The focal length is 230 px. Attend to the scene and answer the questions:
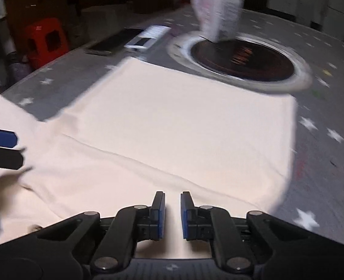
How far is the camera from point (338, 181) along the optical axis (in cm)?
20.6

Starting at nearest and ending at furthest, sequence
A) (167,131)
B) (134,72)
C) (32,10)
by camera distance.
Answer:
(167,131) → (134,72) → (32,10)

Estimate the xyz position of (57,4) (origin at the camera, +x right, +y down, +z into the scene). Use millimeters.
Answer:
(-1154, -1369, 1766)

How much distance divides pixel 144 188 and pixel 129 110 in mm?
122

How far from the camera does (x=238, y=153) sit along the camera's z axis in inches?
9.10

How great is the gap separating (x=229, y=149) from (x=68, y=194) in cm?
16.7

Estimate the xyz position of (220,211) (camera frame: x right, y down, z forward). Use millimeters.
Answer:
(22, 32, 96)

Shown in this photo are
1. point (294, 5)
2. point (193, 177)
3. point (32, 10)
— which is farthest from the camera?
point (294, 5)

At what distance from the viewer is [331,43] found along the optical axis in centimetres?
62.8

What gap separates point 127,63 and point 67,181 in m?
0.24

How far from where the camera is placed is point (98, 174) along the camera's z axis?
20.3cm

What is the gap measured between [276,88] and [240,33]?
0.31 meters

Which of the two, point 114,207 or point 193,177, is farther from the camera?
point 193,177

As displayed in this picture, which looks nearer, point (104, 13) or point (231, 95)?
point (231, 95)

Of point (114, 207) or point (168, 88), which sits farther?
point (168, 88)

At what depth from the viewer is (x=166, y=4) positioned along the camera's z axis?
139.19 inches

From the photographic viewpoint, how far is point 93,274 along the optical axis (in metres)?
0.05

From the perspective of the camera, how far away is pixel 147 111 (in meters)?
0.28

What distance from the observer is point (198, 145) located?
0.24 metres

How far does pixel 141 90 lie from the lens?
1.034 feet

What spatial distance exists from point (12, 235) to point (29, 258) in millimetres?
145

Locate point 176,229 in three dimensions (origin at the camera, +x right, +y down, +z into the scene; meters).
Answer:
(0.004, 0.070, 0.166)

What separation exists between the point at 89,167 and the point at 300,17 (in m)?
4.74
